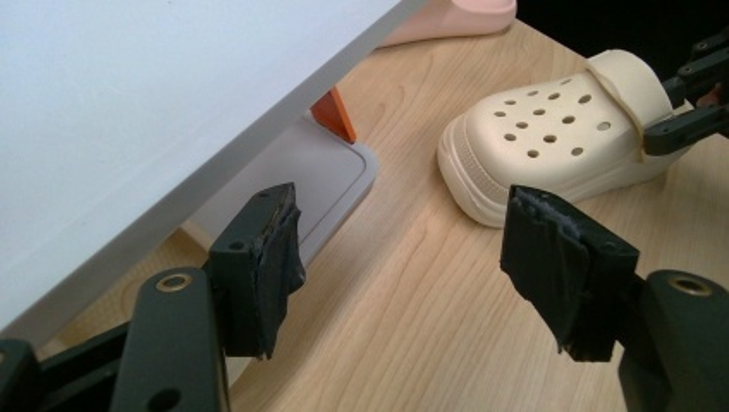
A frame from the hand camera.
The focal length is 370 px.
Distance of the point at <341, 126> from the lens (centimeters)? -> roughly 28.5 centimeters
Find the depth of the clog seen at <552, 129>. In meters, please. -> roughly 0.266 meters
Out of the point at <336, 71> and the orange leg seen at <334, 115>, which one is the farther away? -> the orange leg seen at <334, 115>
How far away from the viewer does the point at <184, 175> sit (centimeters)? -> roughly 7.8 centimeters
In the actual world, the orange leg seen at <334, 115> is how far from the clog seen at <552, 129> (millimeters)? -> roughly 159 millimeters
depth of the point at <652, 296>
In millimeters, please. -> roughly 64 millimeters
